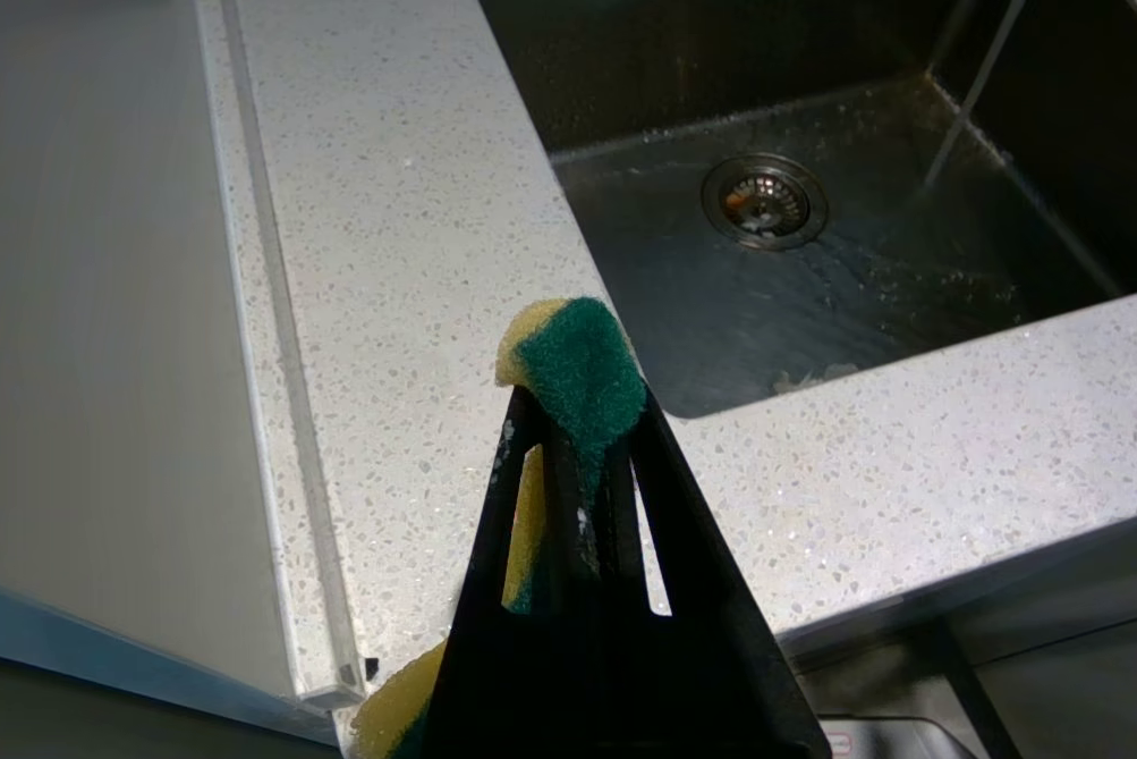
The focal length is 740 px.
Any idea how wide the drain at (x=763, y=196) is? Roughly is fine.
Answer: Maybe 0.12 meters.
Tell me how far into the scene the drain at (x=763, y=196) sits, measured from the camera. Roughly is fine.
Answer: Estimated at 0.71 meters.
